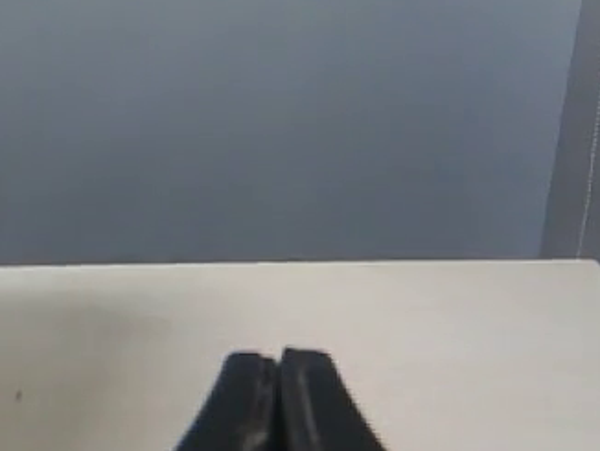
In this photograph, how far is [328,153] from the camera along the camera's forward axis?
1.038 metres

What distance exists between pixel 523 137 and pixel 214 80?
0.370 metres

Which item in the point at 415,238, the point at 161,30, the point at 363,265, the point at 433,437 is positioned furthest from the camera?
the point at 415,238

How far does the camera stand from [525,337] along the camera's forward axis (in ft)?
2.048

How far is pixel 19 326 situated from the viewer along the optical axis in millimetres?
617

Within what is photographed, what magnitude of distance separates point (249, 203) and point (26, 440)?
22.57 inches

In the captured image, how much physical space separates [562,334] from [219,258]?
518 millimetres

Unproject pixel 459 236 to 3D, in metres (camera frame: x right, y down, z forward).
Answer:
(0.193, 0.013, 1.105)

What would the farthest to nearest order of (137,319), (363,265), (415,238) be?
(415,238) → (363,265) → (137,319)

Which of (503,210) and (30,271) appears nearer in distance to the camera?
(30,271)

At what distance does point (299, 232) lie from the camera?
1.072 meters

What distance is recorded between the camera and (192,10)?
37.47 inches

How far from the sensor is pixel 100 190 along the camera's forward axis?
1.015m

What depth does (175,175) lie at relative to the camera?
102.1 cm

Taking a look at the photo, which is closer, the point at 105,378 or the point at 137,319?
the point at 105,378

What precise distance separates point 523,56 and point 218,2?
13.87 inches

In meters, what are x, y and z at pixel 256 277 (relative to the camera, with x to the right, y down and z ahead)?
(-0.033, 0.040, 0.700)

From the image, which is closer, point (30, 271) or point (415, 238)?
point (30, 271)

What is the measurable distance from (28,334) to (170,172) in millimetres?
433

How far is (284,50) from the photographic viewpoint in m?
0.983

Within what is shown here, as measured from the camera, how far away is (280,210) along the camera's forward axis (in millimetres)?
1057

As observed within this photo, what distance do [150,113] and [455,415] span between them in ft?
1.865

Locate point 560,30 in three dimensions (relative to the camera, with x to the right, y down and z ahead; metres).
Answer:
(0.294, -0.221, 1.023)
